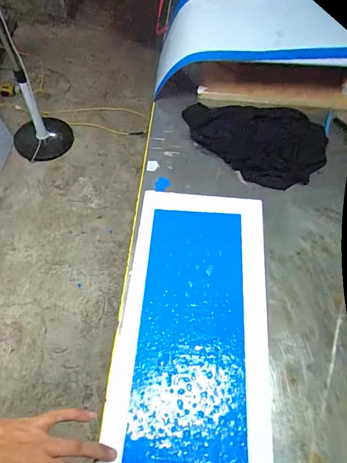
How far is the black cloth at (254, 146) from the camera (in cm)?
68.2
